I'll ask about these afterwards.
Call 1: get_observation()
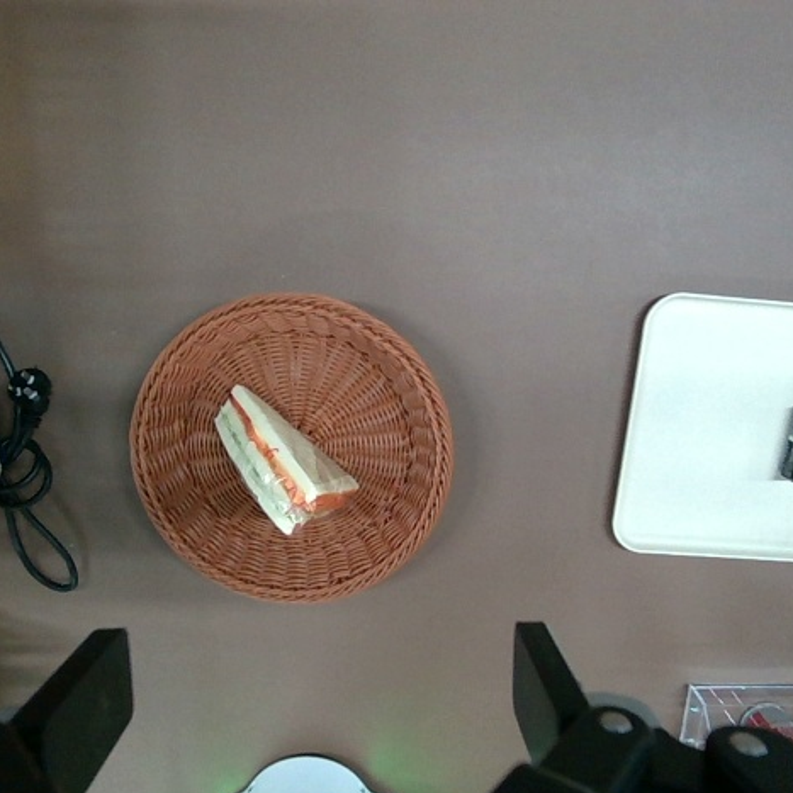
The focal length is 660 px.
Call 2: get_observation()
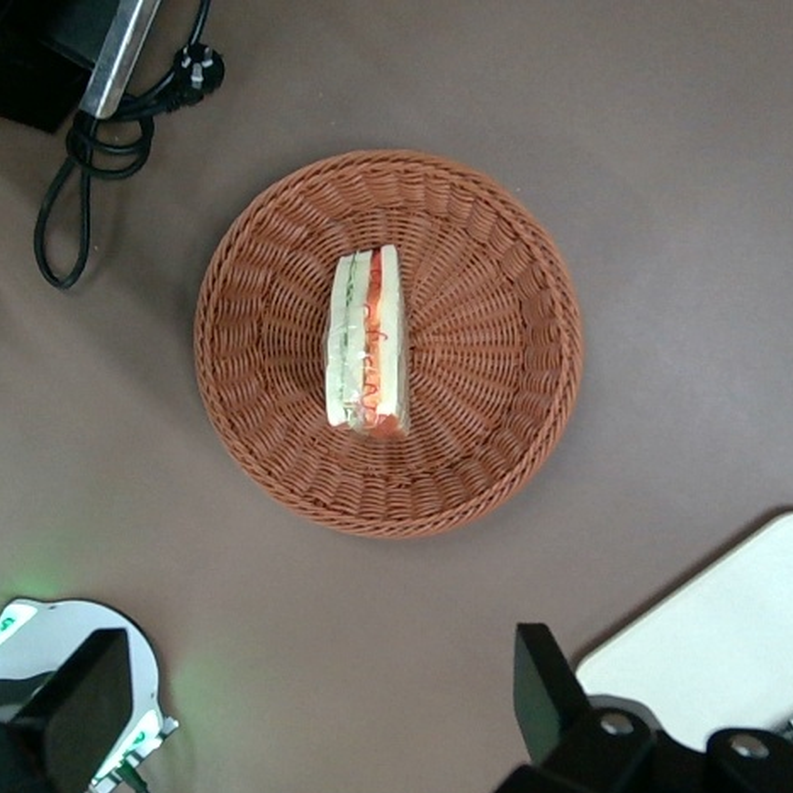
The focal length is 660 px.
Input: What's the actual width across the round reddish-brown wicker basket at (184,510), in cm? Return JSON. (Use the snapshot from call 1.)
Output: {"result_cm": 29.1}
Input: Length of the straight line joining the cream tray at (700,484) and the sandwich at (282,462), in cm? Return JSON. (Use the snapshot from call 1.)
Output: {"result_cm": 42.2}
